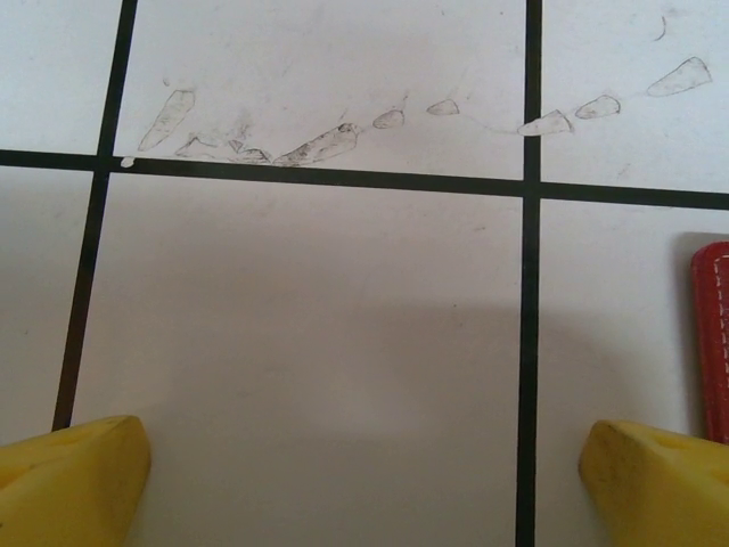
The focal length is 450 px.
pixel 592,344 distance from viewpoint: 9.7 cm
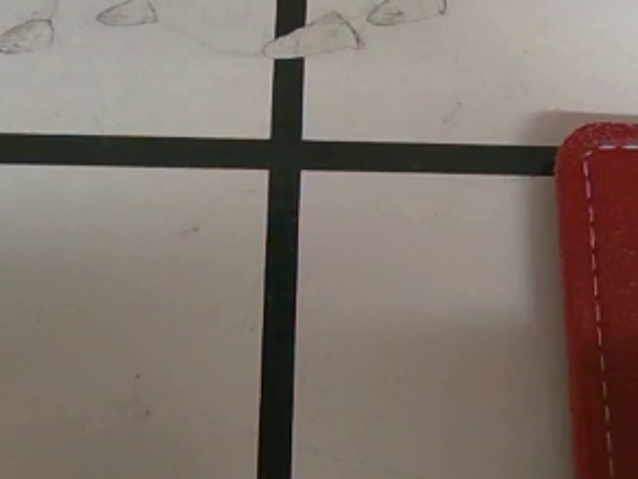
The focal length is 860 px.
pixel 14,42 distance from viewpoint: 11.4 cm
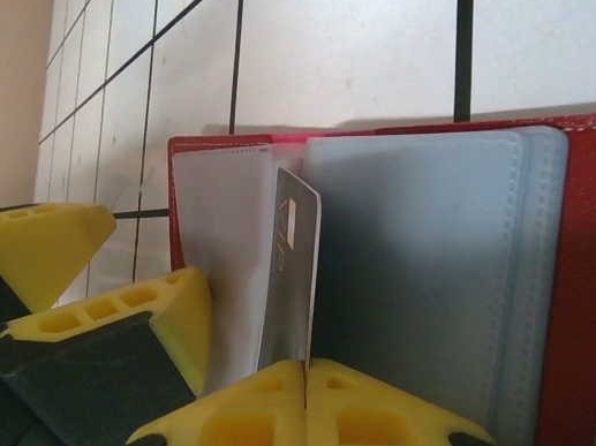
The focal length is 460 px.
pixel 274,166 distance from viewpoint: 13.1 cm
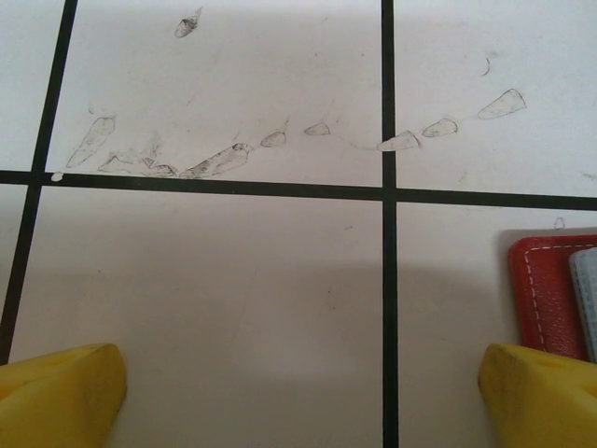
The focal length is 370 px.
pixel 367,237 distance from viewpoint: 10.1 cm
